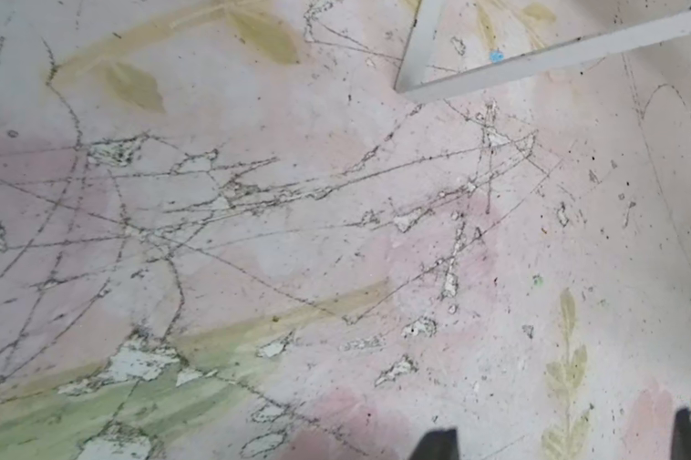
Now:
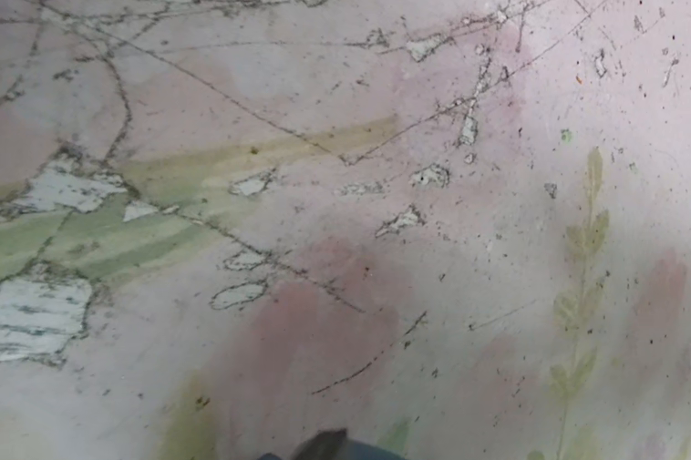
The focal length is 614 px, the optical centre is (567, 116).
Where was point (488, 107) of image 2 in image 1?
[465, 263]
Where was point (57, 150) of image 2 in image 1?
[131, 332]
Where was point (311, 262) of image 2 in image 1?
[322, 411]
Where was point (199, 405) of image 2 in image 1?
out of view
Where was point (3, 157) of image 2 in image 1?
[93, 340]
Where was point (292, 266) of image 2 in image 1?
[306, 416]
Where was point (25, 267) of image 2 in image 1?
[103, 428]
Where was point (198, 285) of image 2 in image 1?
[231, 437]
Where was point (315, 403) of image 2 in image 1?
out of view
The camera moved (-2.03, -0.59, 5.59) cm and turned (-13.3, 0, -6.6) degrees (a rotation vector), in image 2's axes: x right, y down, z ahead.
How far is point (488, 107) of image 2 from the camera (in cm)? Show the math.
Same point in image 1: (465, 263)
Lens distortion: small, but non-square pixels can throw off triangulation
Estimated depth ≈ 24.9 cm
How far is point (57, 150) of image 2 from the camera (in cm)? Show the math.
Same point in image 1: (131, 332)
Lens distortion: small, but non-square pixels can throw off triangulation
Estimated depth ≈ 14.6 cm
